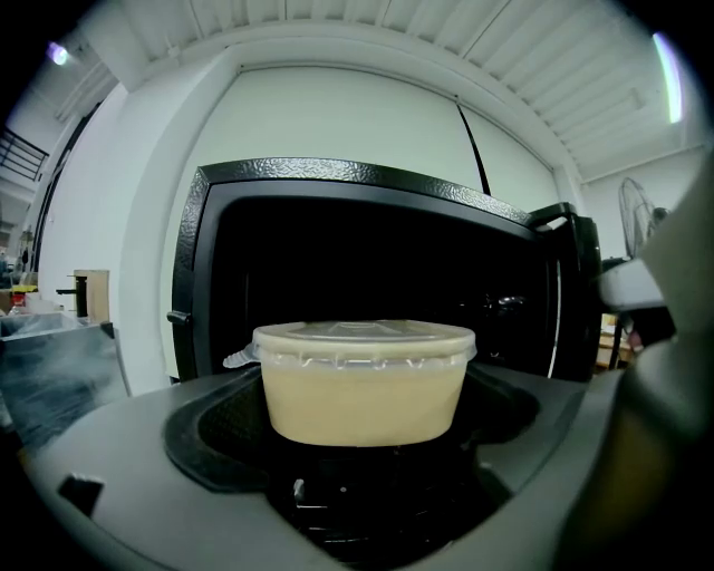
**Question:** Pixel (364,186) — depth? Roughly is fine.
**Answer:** That's 10 centimetres.

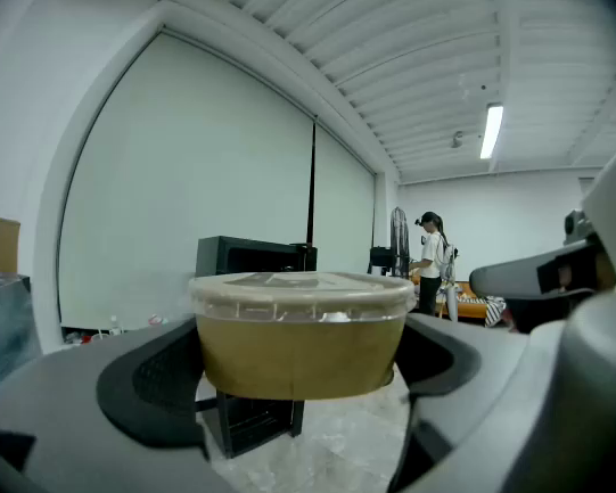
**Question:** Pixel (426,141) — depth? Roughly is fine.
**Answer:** That's 225 centimetres.

